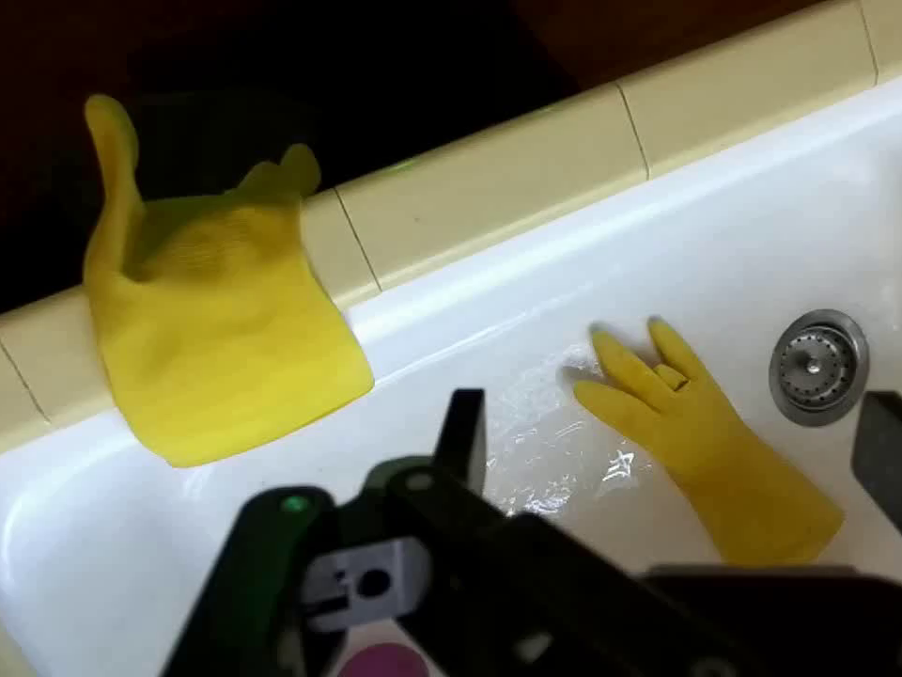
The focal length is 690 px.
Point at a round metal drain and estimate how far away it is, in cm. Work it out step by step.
Pixel: (818, 358)
Edges: (819, 310), (819, 425)
Apparent size = 425 − 310 = 115 px
Physical size ≈ 11.0 cm
Distance from the camera = focal length × physical size ÷ apparent size = 690 × 11.0 ÷ 115 = 66.0 cm
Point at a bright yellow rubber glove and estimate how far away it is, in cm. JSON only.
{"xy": [769, 515], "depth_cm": 63.1}
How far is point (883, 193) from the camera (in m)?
0.612
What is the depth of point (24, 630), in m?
0.343
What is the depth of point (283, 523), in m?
0.103
